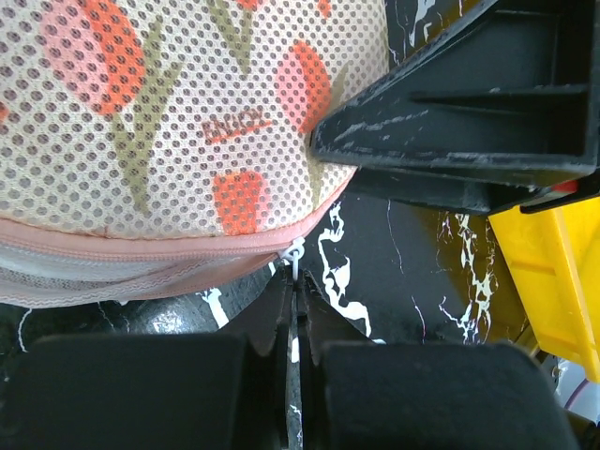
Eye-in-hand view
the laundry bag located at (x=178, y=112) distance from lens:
3.9 inches
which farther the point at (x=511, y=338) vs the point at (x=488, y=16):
the point at (x=511, y=338)
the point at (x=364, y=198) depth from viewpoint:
9.0 inches
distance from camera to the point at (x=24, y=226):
3.3 inches
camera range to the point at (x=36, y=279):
4.1 inches
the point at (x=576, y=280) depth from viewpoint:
11.6 inches
